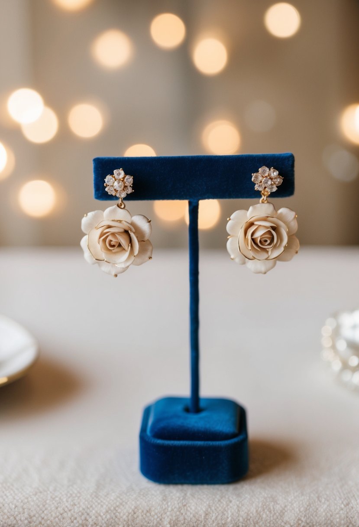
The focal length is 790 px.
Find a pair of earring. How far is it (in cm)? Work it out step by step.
Location: (243, 229)
Opposite edges: (83, 231), (297, 226)
Apparent size = √((297 - 83)² + (231 - 226)²) = 214 px
Physical size ≈ 7.8 cm
Depth = focal length × physical size / apparent size = 790 × 7.8 / 214 = 28.8 cm
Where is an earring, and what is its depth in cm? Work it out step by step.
Location: (263, 229)
Opposite edges: (257, 272), (272, 167)
Apparent size = √((272 - 257)² + (272 - 167)²) = 106 px
Physical size ≈ 3.8 cm
Depth = focal length × physical size / apparent size = 790 × 3.8 / 106 = 28.3 cm
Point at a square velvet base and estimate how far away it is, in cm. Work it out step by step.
Location: (193, 442)
Opposite edges: (139, 441), (247, 442)
Apparent size = √((247 - 139)² + (442 - 441)²) = 108 px
Physical size ≈ 4.1 cm
Depth = focal length × physical size / apparent size = 790 × 4.1 / 108 = 30.0 cm
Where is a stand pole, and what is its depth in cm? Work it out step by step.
Location: (195, 300)
Opposite edges: (193, 201), (195, 411)
Apparent size = √((195 - 193)² + (411 - 201)²) = 210 px
Physical size ≈ 8.2 cm
Depth = focal length × physical size / apparent size = 790 × 8.2 / 210 = 30.8 cm
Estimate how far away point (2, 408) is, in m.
0.353
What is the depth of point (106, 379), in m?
0.392
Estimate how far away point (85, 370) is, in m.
0.401
